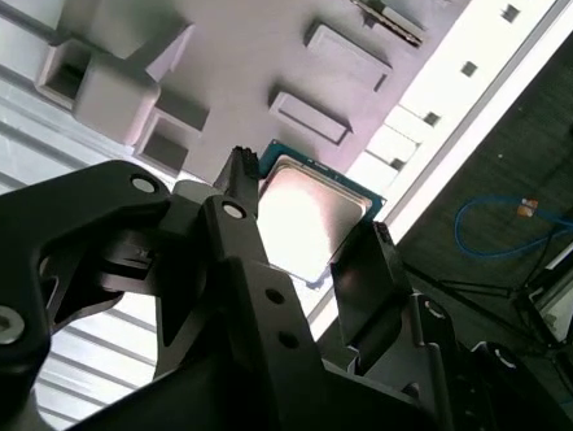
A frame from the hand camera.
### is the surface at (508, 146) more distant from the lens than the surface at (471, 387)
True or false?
True.

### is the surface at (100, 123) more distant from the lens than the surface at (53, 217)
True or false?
True.

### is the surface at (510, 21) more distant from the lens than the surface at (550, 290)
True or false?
False.

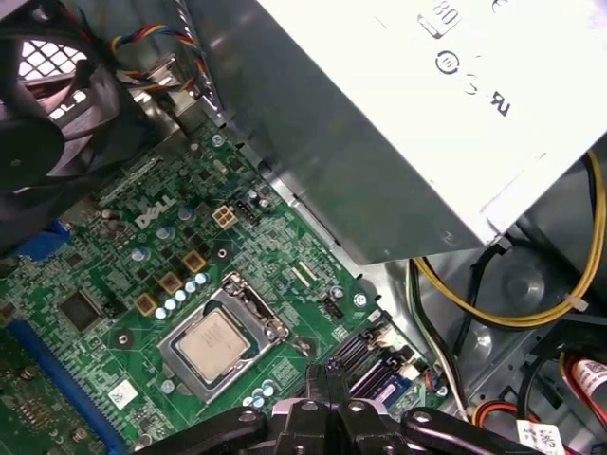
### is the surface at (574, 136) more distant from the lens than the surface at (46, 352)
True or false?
False.

